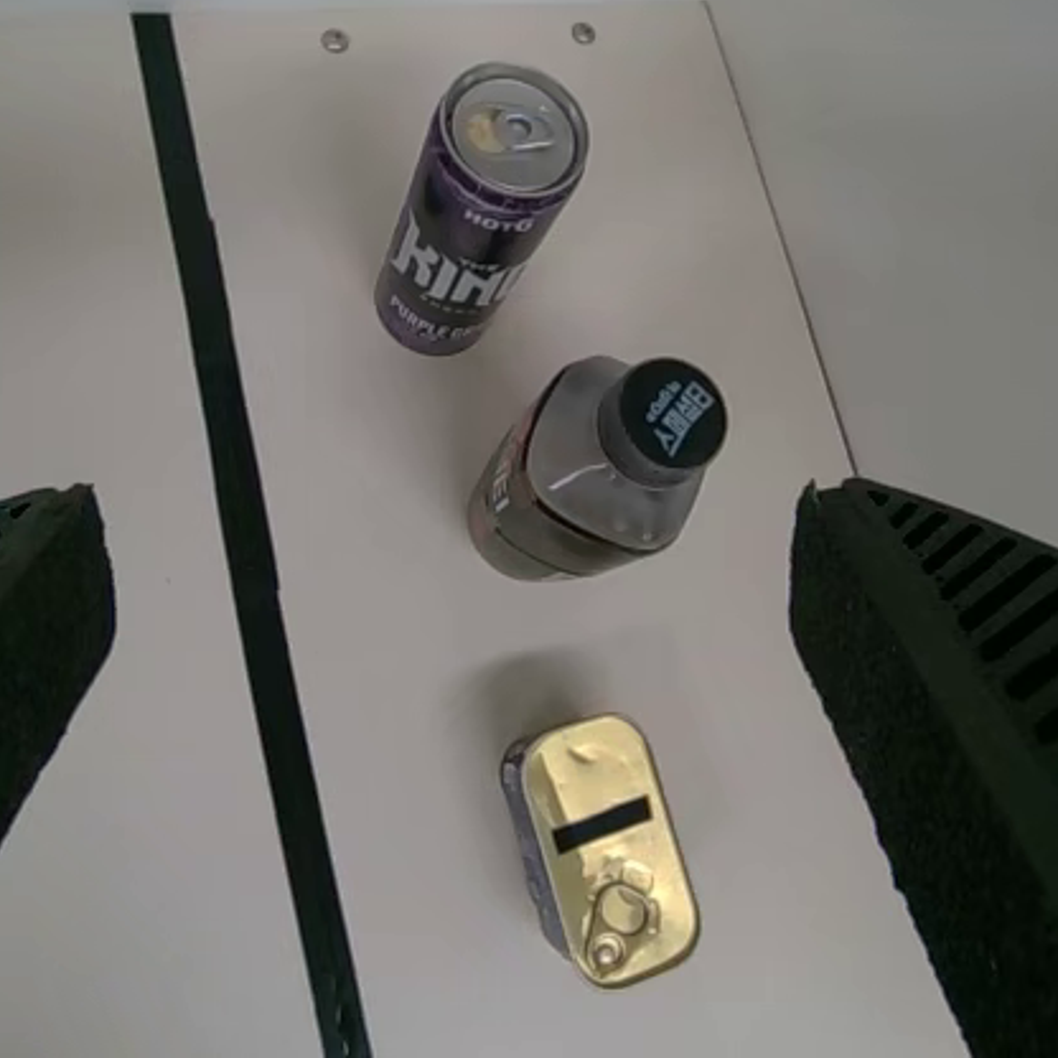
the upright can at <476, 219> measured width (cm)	6
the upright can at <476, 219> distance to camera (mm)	360
